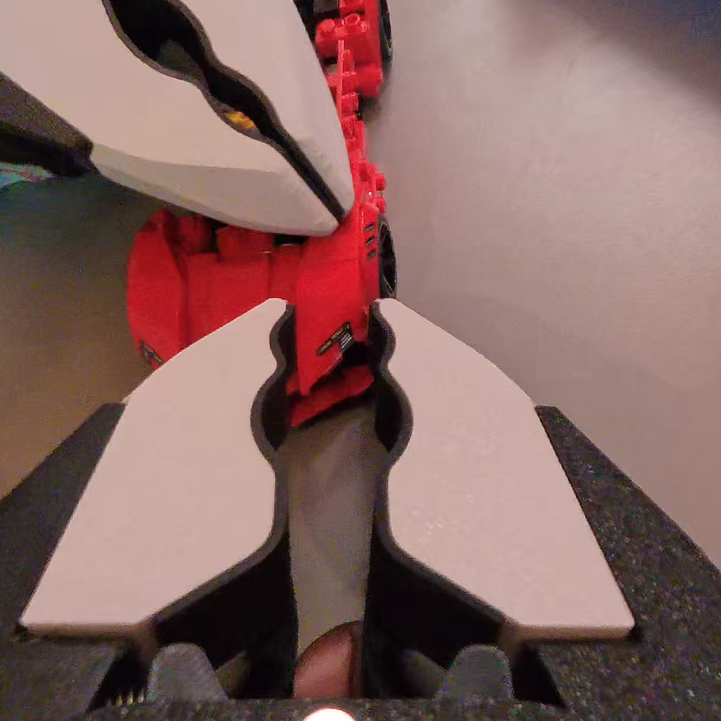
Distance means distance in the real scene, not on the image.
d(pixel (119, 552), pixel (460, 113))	16.2 centimeters
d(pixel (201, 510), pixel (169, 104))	9.0 centimeters
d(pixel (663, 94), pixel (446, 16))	7.6 centimeters
